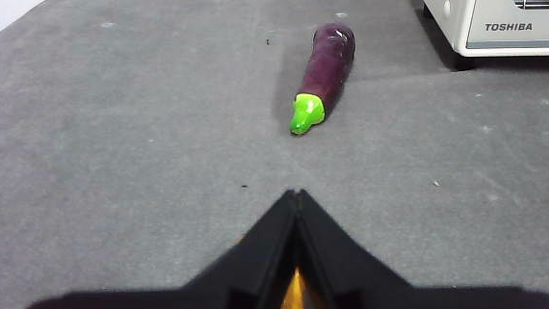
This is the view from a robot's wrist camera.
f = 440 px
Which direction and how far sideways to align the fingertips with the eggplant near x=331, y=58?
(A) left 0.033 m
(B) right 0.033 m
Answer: B
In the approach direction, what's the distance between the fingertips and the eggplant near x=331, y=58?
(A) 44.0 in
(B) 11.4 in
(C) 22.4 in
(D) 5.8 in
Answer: B
